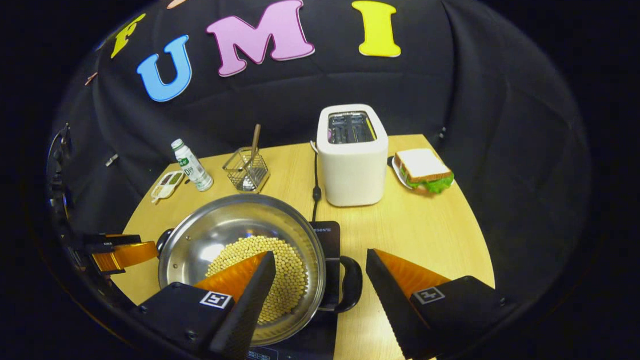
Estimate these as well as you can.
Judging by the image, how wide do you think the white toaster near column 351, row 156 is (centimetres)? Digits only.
11.0
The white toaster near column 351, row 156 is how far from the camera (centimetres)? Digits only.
27.4
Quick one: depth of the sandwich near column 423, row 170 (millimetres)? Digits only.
345
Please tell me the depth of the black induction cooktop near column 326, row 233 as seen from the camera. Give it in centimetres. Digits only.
28.8
